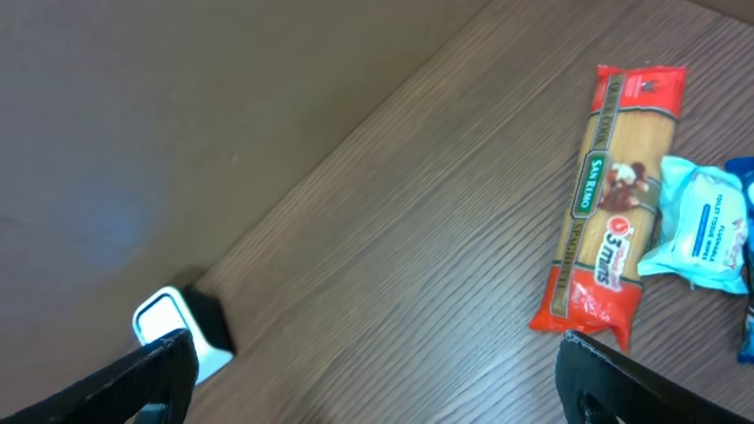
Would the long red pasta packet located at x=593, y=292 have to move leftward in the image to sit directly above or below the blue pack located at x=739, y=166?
no
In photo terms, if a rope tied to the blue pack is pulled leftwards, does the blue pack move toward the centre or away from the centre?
toward the centre
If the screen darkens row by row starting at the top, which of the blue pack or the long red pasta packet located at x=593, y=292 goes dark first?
the blue pack
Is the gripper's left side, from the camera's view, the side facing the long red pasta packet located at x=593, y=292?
no
